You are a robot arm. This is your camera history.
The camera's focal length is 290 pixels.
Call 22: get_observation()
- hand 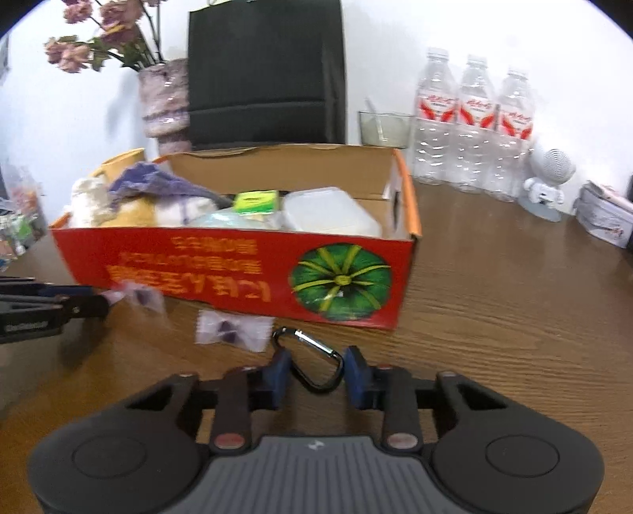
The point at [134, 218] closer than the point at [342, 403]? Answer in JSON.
{"estimate": false}
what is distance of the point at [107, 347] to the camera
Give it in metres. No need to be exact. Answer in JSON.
{"estimate_m": 0.18}
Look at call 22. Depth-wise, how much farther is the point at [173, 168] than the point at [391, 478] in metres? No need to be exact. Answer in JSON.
{"estimate_m": 0.34}
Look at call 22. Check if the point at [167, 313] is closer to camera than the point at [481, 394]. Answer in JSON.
{"estimate": false}
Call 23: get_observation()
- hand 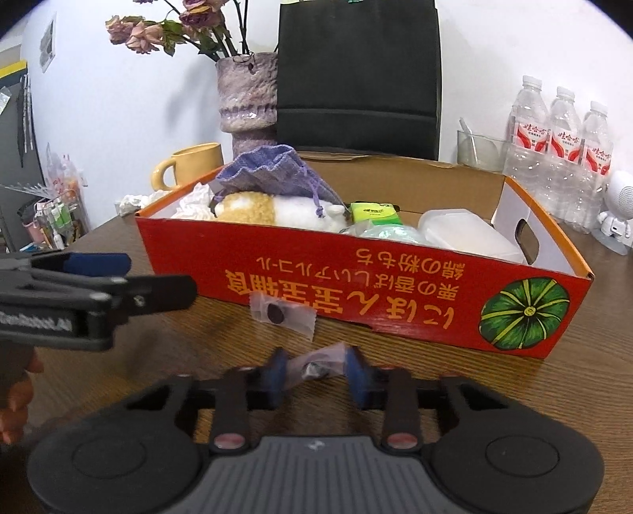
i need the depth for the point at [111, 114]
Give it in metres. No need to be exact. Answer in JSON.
{"estimate_m": 0.76}
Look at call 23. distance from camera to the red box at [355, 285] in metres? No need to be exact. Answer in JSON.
{"estimate_m": 0.17}
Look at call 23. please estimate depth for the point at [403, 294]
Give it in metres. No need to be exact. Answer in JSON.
{"estimate_m": 0.16}
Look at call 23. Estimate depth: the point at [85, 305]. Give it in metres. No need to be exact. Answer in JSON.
{"estimate_m": 0.08}
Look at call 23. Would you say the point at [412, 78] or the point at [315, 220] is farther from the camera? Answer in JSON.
{"estimate": "point at [412, 78]"}
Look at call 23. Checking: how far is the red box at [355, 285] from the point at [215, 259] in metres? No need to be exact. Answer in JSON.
{"estimate_m": 0.10}
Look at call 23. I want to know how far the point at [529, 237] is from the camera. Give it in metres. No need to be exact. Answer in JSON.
{"estimate_m": 0.21}
